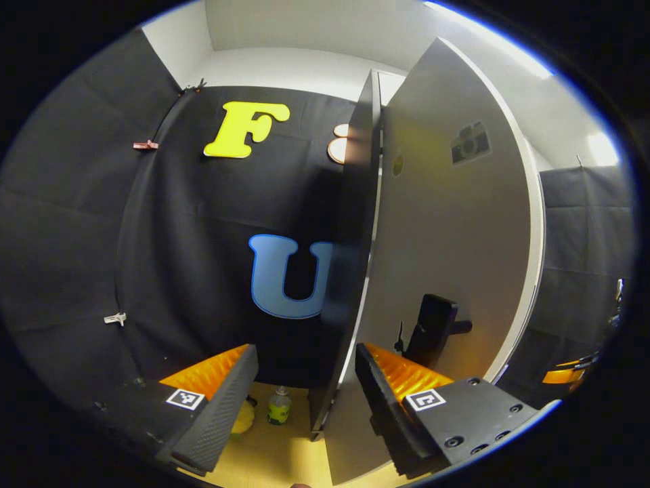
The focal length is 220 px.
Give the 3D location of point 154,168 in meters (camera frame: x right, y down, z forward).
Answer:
(-0.629, -0.327, 0.573)

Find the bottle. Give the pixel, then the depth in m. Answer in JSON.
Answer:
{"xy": [279, 407], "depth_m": 0.412}

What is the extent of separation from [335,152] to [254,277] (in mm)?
574

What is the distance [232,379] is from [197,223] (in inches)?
27.24

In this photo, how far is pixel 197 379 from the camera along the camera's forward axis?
0.08m

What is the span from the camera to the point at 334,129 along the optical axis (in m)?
0.73

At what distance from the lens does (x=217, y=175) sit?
2.159ft

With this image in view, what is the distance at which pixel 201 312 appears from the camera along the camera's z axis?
638 millimetres

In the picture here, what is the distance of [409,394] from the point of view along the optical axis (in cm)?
7.4

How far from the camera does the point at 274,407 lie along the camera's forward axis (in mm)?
411

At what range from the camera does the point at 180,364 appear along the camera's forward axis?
0.60 m

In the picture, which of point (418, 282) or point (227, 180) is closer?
point (418, 282)

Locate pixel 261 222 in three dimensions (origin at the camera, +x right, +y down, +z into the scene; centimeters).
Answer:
(-20.7, -8.0, 68.5)

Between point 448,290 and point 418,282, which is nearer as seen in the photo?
point 448,290

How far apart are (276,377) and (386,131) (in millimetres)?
952

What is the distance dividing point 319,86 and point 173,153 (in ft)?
2.33

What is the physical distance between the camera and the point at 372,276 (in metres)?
0.34
